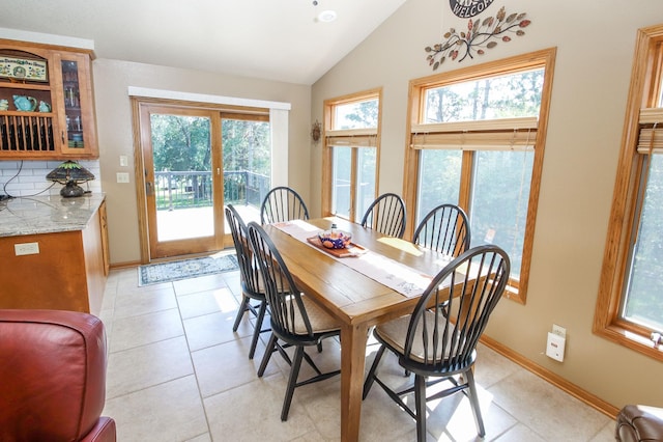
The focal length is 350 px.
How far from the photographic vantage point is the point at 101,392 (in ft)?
3.29

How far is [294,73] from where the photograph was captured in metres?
4.32

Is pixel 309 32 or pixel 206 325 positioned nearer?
pixel 206 325

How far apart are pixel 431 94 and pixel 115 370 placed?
3173 mm

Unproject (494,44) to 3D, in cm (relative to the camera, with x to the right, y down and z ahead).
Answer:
(113, -122, 240)

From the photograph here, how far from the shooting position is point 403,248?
92.7 inches

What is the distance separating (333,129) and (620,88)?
308 cm

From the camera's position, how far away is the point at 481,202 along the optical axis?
270 cm

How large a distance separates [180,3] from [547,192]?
320cm

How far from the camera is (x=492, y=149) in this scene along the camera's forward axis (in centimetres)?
246

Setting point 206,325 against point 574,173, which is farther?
point 206,325

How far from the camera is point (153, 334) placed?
2639 millimetres

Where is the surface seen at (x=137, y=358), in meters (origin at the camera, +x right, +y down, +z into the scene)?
(-1.31, 0.93, 2.34)

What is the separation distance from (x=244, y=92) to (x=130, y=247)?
89.7 inches

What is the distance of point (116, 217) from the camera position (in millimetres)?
3848

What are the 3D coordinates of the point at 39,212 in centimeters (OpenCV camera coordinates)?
(-219, -7, 261)

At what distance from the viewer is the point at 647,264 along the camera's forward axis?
1.85 m

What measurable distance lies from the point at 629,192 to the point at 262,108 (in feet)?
12.6

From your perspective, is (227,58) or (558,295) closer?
(558,295)

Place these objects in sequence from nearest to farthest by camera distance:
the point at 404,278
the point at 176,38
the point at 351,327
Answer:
the point at 351,327, the point at 404,278, the point at 176,38

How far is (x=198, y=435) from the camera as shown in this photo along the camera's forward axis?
1736 millimetres

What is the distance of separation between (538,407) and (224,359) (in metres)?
1.95

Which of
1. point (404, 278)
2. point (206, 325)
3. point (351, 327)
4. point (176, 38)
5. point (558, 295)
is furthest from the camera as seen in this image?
point (176, 38)
